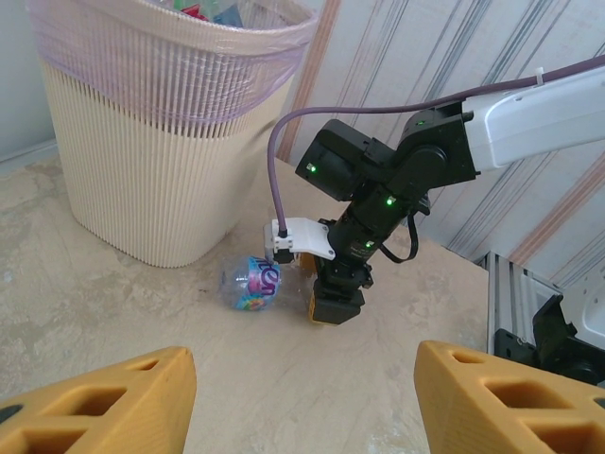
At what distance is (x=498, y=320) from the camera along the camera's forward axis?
1.929 ft

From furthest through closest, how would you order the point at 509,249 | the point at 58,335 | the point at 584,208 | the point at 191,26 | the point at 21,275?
the point at 509,249 > the point at 584,208 > the point at 21,275 > the point at 58,335 > the point at 191,26

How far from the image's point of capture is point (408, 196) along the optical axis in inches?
13.59

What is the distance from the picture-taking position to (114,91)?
315 millimetres

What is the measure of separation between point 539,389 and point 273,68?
0.344 m

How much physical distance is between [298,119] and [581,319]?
588 millimetres

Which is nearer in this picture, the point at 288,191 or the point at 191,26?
the point at 191,26

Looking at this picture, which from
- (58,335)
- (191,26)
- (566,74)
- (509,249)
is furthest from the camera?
(509,249)

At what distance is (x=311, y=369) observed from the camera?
1.390 feet

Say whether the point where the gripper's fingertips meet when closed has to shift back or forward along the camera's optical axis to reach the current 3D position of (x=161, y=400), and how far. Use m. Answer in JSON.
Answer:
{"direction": "back", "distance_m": 0.019}

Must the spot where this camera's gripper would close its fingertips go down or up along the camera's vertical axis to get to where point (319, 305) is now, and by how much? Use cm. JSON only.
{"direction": "down", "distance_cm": 5.6}

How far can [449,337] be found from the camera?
529 millimetres

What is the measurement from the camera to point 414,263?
2.072 ft

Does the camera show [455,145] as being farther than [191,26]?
Yes

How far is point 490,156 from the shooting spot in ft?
1.007

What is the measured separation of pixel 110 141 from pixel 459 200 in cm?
61.3

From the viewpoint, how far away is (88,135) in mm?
366

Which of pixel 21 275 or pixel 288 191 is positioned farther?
pixel 288 191

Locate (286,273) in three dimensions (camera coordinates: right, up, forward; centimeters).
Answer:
(-1.7, -6.9, 52.3)

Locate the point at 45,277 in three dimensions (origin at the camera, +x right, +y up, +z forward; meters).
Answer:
(-0.283, -0.059, 0.408)

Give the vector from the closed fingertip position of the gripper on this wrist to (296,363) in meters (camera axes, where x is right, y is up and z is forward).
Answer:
(-0.004, -0.126, 0.330)

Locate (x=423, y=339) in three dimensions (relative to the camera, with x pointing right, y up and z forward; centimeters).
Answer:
(17.5, -15.9, 51.2)

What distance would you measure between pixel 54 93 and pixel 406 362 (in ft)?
1.640

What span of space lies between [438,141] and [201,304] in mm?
317

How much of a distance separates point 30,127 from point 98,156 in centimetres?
31.9

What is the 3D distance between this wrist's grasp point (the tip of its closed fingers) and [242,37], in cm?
26.8

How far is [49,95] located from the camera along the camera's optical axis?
368 mm
